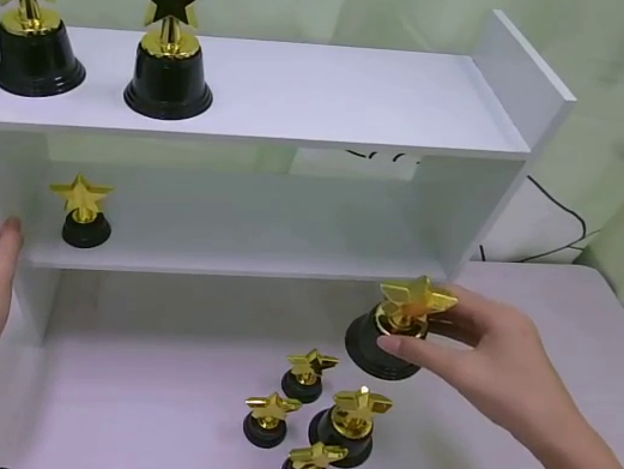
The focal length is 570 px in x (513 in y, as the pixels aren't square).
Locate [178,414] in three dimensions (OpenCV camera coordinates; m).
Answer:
(-0.139, 0.205, 0.595)

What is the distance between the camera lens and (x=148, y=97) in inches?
15.46

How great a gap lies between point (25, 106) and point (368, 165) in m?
0.394

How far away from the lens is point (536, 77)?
0.433 m

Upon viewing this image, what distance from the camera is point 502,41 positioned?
48.5 cm

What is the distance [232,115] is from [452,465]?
44.2 cm

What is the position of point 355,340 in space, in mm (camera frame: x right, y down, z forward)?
(34, 94, 482)

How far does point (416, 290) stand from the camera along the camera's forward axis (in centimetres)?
41.2

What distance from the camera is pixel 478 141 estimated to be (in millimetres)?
434

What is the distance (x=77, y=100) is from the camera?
39.2cm

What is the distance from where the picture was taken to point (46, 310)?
2.106ft

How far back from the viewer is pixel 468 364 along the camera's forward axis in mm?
404

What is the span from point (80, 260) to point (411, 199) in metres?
0.342

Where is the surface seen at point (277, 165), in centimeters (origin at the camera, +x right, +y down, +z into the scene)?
(-4.0, -8.9, 65.8)

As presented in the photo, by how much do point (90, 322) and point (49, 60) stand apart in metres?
0.368

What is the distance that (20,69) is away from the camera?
1.263 feet
